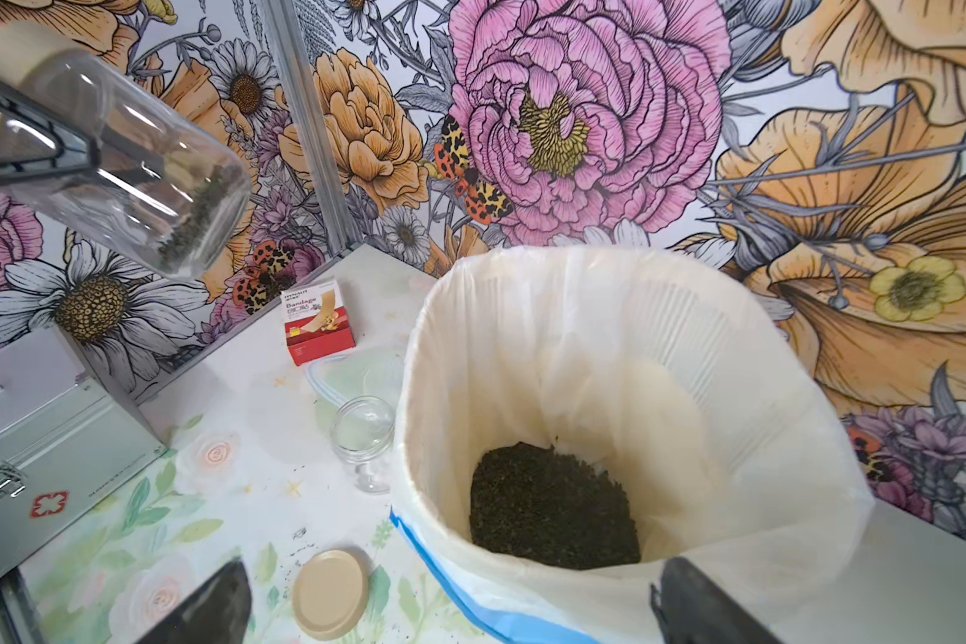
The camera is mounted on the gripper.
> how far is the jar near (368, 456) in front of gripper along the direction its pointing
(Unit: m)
about 0.305 m
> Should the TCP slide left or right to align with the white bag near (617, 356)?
right
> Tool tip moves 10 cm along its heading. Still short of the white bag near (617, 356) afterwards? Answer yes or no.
yes
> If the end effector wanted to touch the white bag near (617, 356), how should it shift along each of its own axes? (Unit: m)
right: 0.152 m, down: 0.098 m and forward: 0.280 m
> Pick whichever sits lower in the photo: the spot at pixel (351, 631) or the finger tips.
the spot at pixel (351, 631)
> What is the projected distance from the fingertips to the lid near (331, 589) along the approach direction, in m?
about 0.227 m
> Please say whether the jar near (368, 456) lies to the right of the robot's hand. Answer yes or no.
no
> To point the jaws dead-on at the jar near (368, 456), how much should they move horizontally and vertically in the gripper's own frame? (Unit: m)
left: 0.101 m and down: 0.234 m
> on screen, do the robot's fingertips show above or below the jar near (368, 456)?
below
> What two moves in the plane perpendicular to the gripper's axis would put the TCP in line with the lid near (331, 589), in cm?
left: 13.6 cm and down: 33.9 cm
